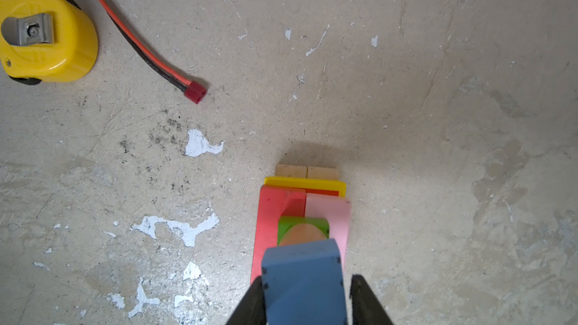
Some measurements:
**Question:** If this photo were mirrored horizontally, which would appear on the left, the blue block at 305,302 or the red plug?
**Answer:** The blue block.

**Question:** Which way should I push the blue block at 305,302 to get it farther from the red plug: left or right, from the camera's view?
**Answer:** Right.

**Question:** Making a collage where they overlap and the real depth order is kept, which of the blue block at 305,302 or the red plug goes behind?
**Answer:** The red plug.

